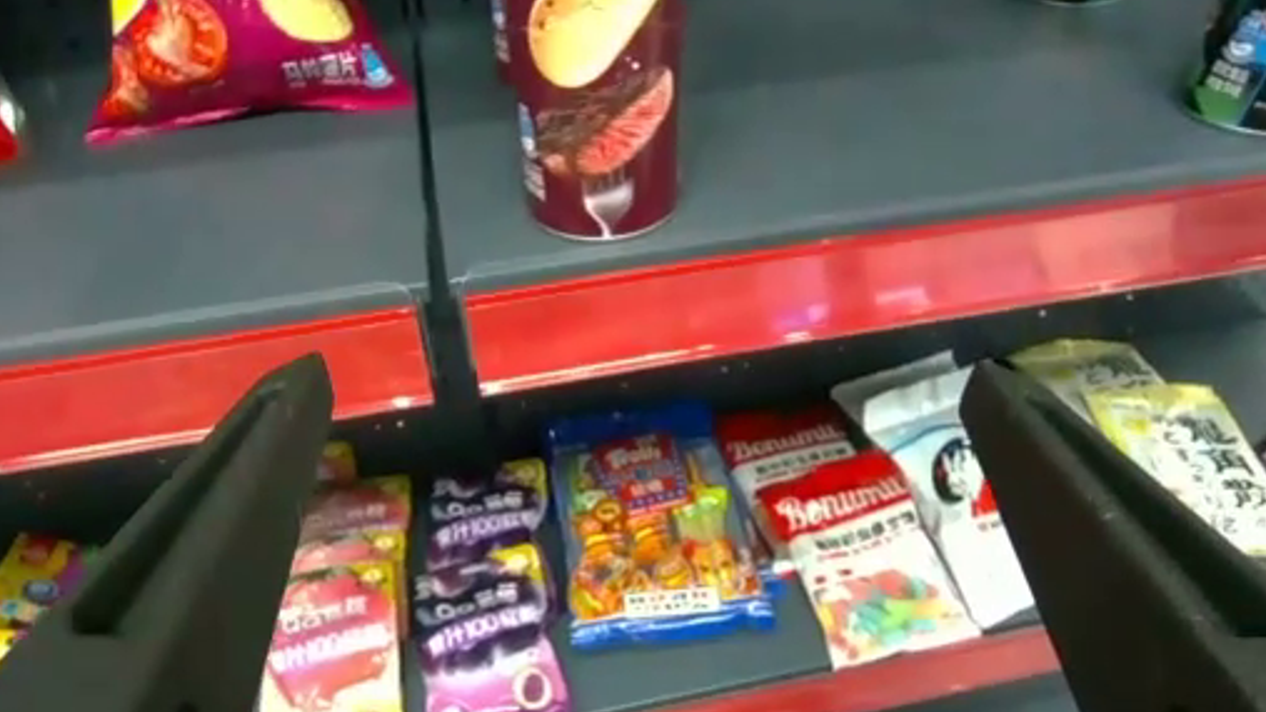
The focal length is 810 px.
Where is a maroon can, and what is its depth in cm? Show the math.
Location: (593, 111)
Edges: (518, 99), (677, 99)
Apparent size = 677 - 518 = 159 px
True size ≈ 6.0 cm
Depth = focal length × true size / apparent size = 810 × 6.0 / 159 = 30.6 cm
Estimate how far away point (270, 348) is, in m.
0.308
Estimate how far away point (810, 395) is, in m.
0.821
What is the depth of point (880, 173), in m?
0.349
